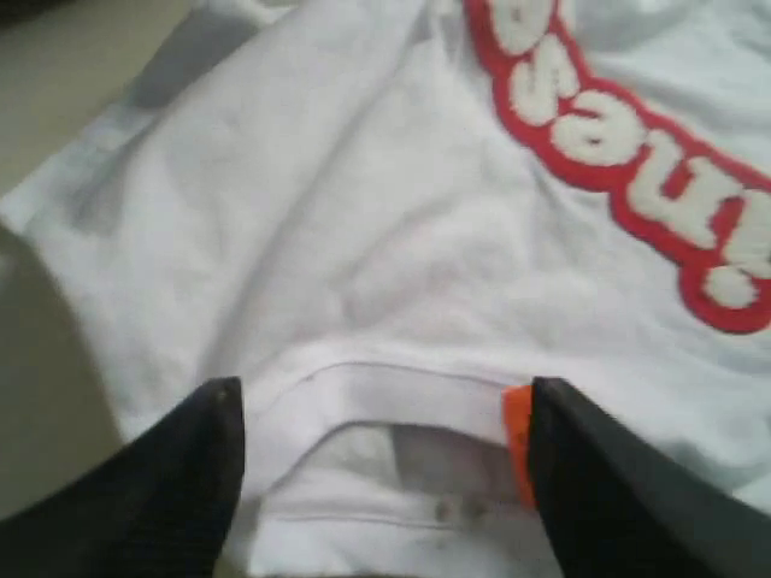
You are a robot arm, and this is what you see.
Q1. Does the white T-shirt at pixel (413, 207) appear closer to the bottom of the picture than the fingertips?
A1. no

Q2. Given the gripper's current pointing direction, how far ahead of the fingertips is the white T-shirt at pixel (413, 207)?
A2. 0.130 metres

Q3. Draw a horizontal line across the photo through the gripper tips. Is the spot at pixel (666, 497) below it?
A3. yes

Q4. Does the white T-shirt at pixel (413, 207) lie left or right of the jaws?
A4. right

